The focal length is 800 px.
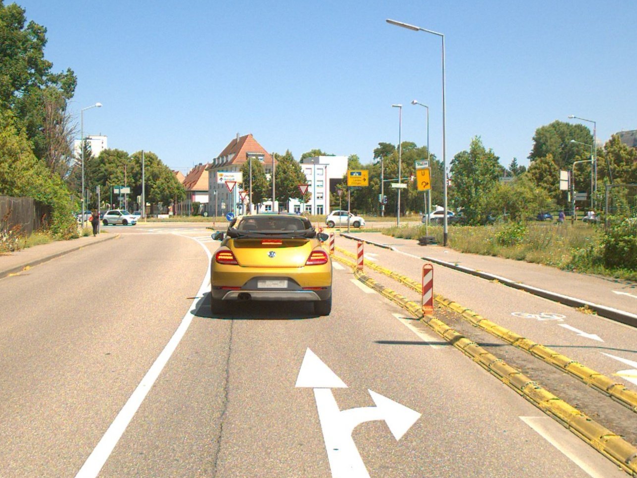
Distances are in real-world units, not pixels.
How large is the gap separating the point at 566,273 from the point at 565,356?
10705mm

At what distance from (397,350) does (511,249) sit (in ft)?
56.3

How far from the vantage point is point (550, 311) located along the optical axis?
12.7 metres

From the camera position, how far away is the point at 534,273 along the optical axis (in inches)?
740

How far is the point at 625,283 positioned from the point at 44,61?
147ft

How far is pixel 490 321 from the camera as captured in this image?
10.9 meters

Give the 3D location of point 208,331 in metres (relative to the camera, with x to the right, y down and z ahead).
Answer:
(-1.39, 1.12, 10.16)

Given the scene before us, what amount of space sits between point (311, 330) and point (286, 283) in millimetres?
829

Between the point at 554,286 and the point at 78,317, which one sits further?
the point at 554,286

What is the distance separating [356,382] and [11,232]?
24519 millimetres

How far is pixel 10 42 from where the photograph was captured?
47.5 m

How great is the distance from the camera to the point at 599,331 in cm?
1082

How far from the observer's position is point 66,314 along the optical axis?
39.4ft

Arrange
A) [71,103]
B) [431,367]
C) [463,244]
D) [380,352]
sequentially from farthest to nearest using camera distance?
[71,103], [463,244], [380,352], [431,367]

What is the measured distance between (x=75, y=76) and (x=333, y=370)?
51.6 meters

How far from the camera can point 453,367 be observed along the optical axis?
819 cm

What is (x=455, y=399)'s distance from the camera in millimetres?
6769

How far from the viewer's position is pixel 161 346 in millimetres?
9204

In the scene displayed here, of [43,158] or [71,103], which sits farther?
[71,103]

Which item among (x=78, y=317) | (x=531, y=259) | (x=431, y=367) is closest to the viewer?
(x=431, y=367)

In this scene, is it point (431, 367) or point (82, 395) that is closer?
point (82, 395)

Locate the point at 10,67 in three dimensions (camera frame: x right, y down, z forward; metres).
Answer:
(-18.75, -9.93, 47.44)

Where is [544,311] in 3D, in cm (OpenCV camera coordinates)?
(349, 107, 1269)
